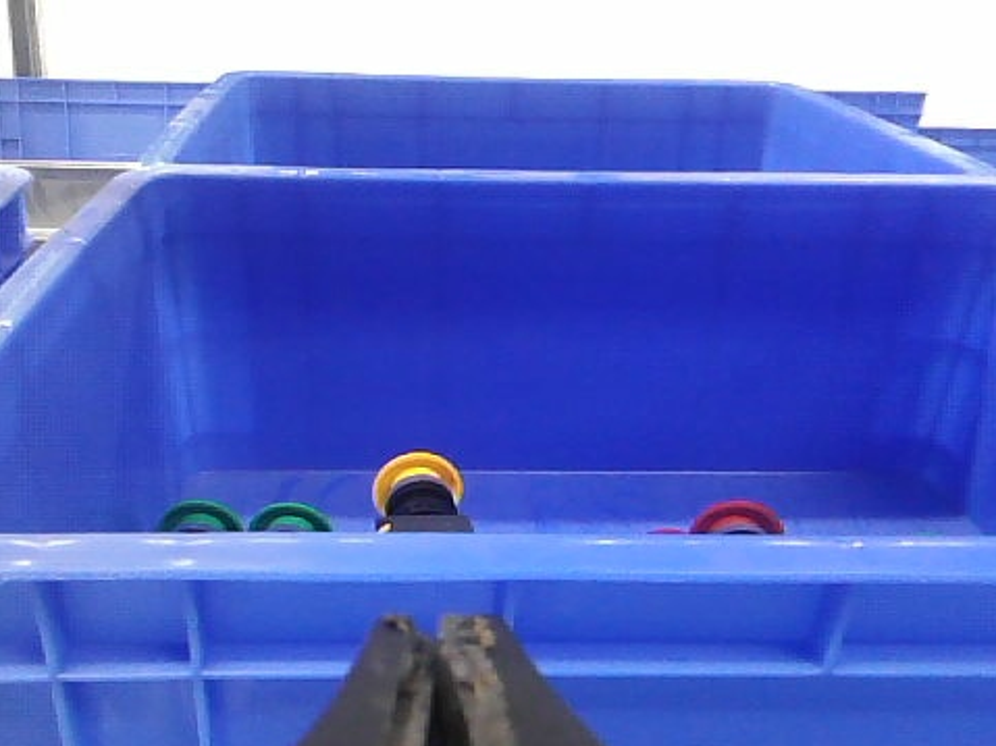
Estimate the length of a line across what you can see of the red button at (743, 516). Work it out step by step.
Physical size ≈ 3.2 cm
Opposite edges: (698, 515), (779, 517)
Size in the image = √((779 − 698)² + (517 − 515)²) = 81 px
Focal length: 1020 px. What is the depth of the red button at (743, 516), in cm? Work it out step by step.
Distance = focal length × physical size ÷ size in the image = 1020 × 3.2 ÷ 81 = 40.3 cm
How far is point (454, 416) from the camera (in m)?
0.53
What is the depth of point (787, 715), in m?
0.23
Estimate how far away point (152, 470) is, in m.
0.46
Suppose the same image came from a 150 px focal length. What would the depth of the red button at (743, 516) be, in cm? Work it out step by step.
Distance = focal length × physical size ÷ size in the image = 150 × 3.2 ÷ 81 = 5.9 cm
